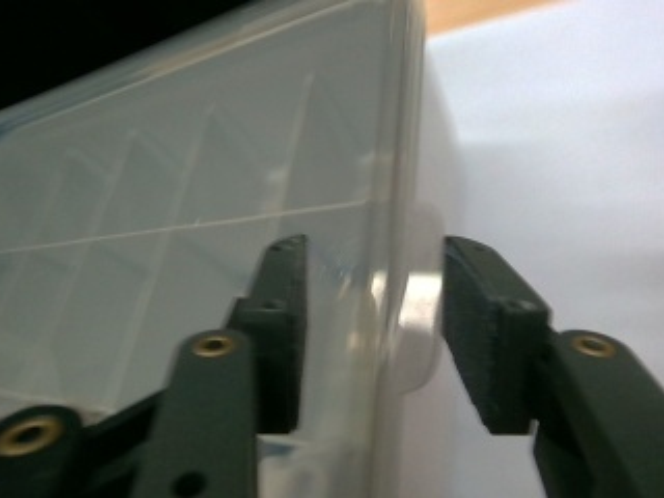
For this image, determine the depth of the surface at (x=75, y=144). Give it in millimeters. Format: JSON
Answer: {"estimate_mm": 288}
For this image, determine the depth of the surface at (x=478, y=233). Give it in millimeters. Format: JSON
Answer: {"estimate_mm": 193}
For this image, determine the depth of the surface at (x=542, y=339). Give it in millimeters. Format: JSON
Answer: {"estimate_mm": 73}
For this image, determine the depth of the surface at (x=488, y=158). Give it in millimeters. Format: JSON
Answer: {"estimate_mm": 207}
For this image, determine the depth of the surface at (x=476, y=440). Give it in millimeters. Format: JSON
Answer: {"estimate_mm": 159}
